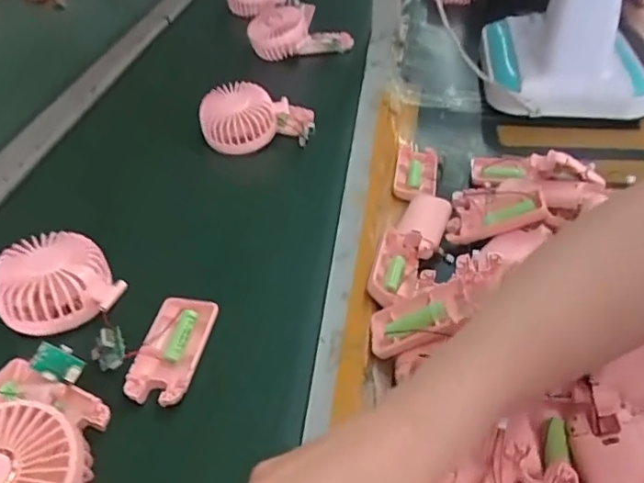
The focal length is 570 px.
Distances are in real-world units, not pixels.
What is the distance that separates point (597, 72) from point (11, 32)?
3.030 ft

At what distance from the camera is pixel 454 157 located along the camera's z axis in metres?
0.659

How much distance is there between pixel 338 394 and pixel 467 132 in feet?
1.339

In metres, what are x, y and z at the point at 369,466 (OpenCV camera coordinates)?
(0.021, 0.097, 0.245)

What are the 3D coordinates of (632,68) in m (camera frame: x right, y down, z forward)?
(0.335, -0.187, 0.606)

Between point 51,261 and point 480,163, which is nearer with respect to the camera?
point 51,261

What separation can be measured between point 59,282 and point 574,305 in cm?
36.9

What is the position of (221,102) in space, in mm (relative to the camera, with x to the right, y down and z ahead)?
(-113, -157, 641)

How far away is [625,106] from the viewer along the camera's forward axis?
0.639 m

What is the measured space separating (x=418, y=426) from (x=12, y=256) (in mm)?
371

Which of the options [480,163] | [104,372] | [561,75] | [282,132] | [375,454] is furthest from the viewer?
[561,75]

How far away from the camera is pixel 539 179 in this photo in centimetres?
55.0

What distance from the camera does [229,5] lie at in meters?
0.997

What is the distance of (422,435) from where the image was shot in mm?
248

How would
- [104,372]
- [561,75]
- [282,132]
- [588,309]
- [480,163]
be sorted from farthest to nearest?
[561,75] → [282,132] → [480,163] → [104,372] → [588,309]

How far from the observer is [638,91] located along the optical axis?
62.8 cm

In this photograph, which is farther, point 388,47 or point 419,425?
point 388,47

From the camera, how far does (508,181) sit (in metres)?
0.568

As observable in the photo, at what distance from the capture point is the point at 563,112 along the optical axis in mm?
648

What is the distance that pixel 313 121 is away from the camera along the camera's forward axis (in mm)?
662

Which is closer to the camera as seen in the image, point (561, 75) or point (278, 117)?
point (278, 117)

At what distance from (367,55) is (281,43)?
125 millimetres

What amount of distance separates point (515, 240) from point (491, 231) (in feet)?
0.081
